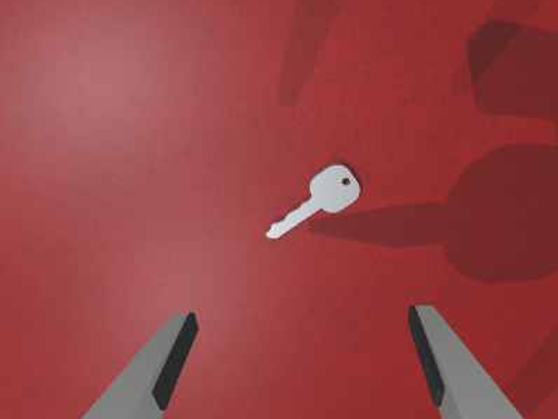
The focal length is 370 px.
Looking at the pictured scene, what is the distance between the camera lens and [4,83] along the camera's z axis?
0.16 meters

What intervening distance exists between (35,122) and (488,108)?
0.24 meters

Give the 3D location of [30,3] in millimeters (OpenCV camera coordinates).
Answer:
(-135, -106, 144)

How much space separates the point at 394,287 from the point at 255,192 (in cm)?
9.6

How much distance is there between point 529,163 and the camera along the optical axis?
16.9cm

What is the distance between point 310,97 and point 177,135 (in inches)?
2.57

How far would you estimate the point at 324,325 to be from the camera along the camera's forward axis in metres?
0.21

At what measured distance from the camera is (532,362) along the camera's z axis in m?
0.23

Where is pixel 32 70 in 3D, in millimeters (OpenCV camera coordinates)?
(-133, -72, 157)

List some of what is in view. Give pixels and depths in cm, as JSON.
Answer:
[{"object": "key", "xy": [321, 196], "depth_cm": 17.6}]

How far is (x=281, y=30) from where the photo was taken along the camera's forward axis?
0.15 meters

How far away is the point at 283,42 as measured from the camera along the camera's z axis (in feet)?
0.50

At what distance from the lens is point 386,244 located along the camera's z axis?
0.19 m

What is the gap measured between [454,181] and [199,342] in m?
0.18

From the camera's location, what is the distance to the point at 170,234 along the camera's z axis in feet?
0.62
